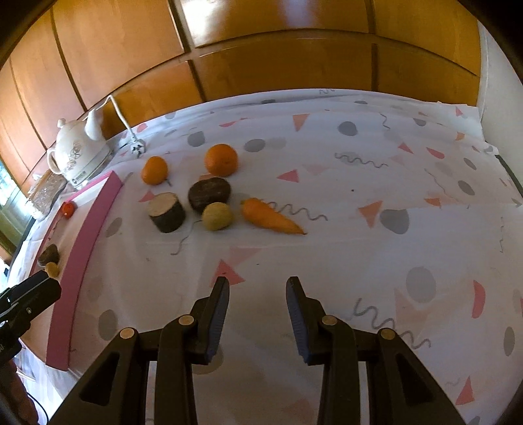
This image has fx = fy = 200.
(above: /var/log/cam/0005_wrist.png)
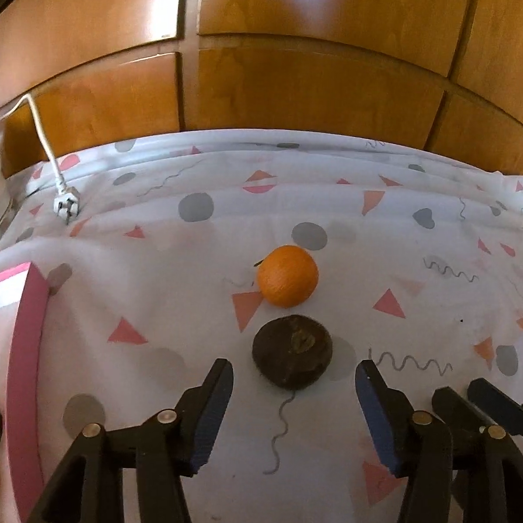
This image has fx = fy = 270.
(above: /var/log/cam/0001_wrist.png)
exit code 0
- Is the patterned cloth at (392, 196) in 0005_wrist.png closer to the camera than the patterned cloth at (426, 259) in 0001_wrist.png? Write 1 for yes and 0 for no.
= 1
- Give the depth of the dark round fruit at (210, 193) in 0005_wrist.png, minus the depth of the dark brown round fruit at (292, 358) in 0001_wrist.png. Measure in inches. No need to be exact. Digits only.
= 2
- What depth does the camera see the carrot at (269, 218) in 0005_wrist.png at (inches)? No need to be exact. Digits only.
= 6
